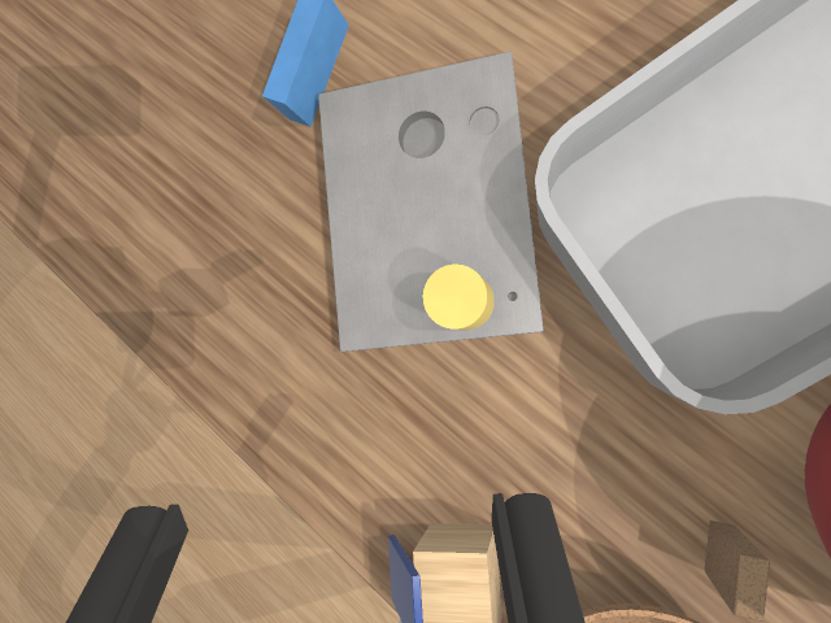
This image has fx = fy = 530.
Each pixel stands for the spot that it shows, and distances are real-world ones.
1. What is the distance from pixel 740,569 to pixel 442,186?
30.2 cm.
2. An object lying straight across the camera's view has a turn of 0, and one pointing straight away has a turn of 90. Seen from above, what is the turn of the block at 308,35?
68°.
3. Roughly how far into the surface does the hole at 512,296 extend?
0.7 cm.
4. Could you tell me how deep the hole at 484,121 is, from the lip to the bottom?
0.3 cm.
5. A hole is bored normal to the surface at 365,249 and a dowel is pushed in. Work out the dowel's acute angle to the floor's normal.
0°.
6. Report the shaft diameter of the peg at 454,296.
4.1 cm.
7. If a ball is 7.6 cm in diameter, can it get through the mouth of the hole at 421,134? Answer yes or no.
No.
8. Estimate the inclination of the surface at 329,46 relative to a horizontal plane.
90°.
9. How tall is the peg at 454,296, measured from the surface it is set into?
4.7 cm.
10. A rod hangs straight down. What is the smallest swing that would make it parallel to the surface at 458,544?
0°.
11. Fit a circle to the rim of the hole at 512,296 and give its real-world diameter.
0.7 cm.
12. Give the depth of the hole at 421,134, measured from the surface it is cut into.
1.3 cm.
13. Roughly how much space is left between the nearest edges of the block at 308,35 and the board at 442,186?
0.6 cm.
